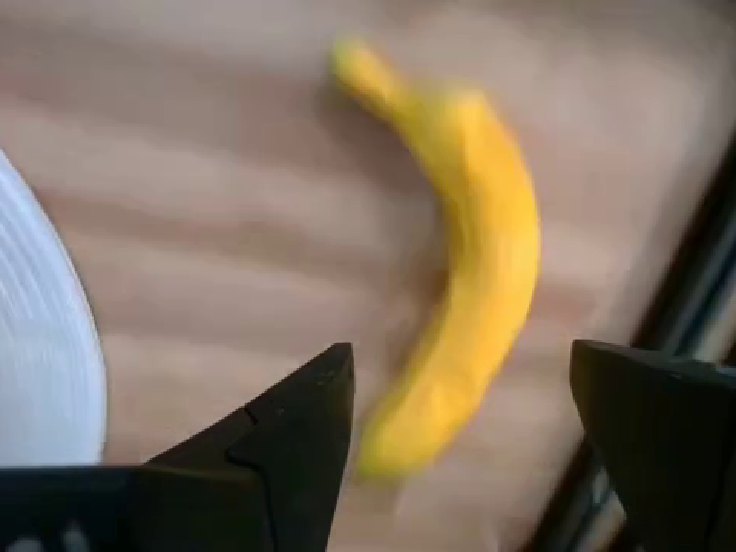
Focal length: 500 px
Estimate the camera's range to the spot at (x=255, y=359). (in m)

0.232 metres

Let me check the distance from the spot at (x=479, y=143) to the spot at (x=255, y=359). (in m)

0.139 metres

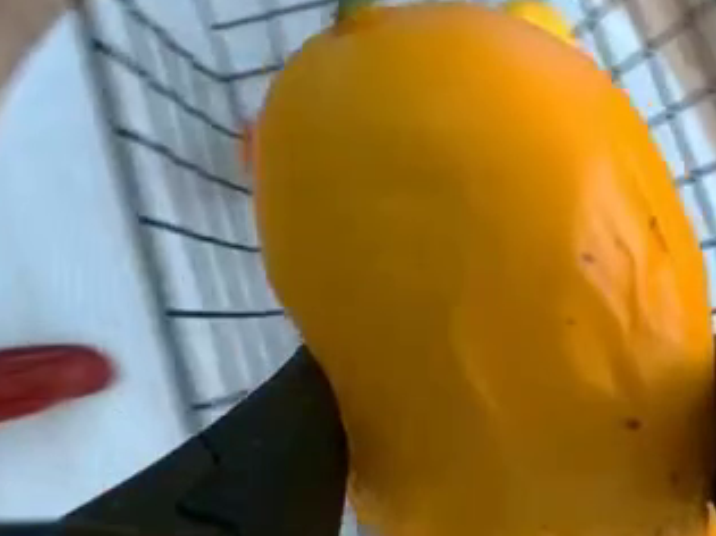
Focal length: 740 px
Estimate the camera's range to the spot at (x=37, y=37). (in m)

0.367 metres

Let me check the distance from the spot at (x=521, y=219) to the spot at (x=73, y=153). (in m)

0.321 metres

